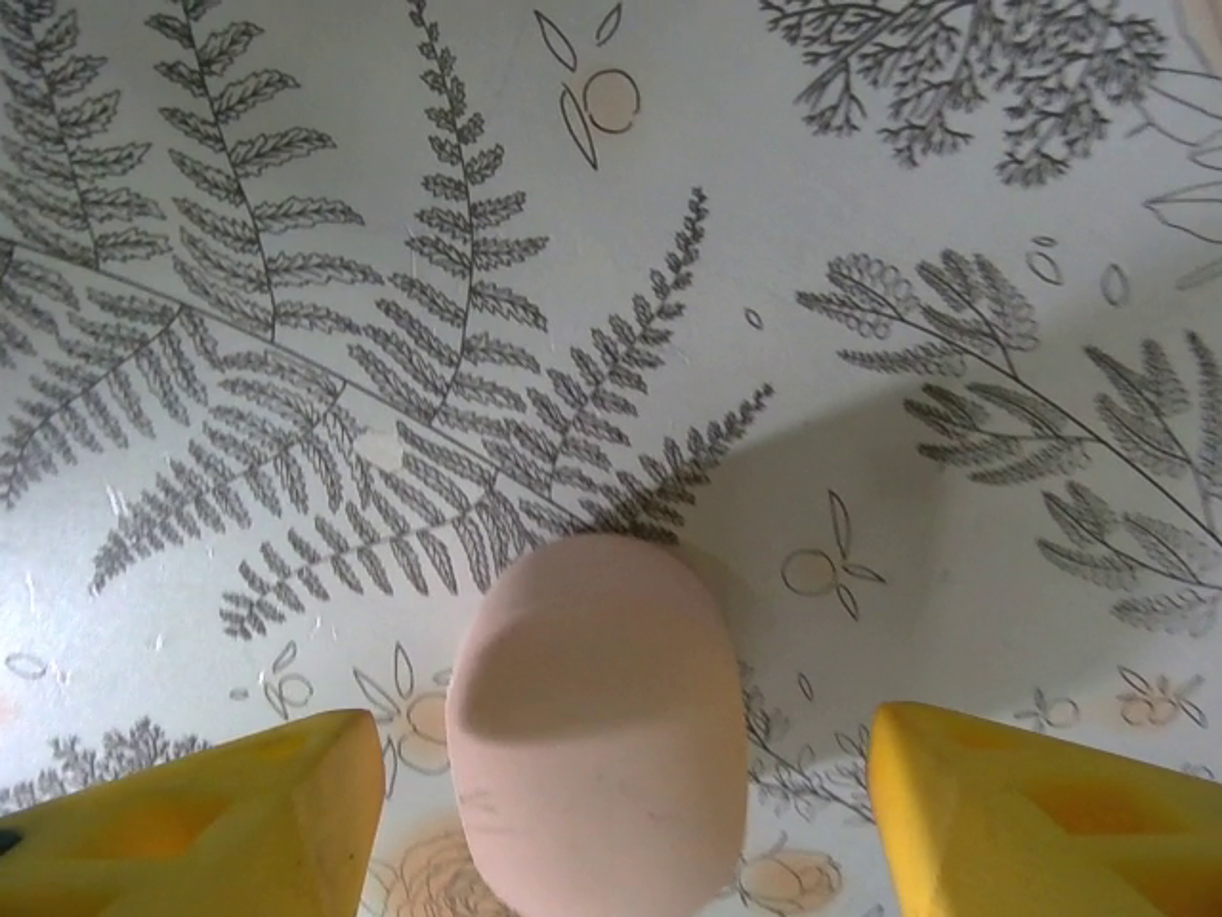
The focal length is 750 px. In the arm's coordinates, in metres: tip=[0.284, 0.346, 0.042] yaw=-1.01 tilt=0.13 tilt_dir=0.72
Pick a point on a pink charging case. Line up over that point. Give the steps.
Pink charging case: pixel (596, 711)
Where the gripper would land: (626, 735)
Error right in the picture ≈ -0.004 m
Error up in the picture ≈ 0.004 m
Picture right, in the arm's axes = (cos(yaw), sin(yaw)) = (cos(-1.01), sin(-1.01)) = (0.532, -0.847)
Picture up, in the arm's axes = (-sin(yaw), cos(yaw)) = (0.847, 0.532)
Move = error right * picture right + error up * picture up = -0.004 * (0.532, -0.847) + 0.004 * (0.847, 0.532) = (0.001, 0.006) m
New position = tip + move = (0.284, 0.346) + (0.001, 0.006) = (0.285, 0.352) m
Length of the move = sqrt(0.001^2 + 0.006^2) = 0.006 m
Lined up to begin with (within 0.02 m)? 0.006 < 0.02, so yes
